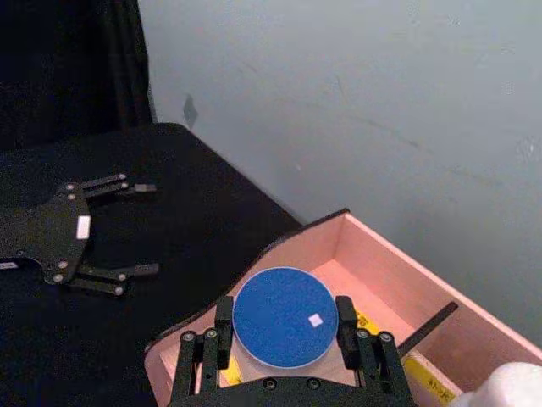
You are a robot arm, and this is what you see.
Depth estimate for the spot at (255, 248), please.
~0.446 meters

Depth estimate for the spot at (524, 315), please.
~0.284 meters

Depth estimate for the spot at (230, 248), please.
~0.442 meters

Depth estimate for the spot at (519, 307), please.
~0.285 meters

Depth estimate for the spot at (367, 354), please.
~0.130 meters

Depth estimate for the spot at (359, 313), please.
~0.269 meters

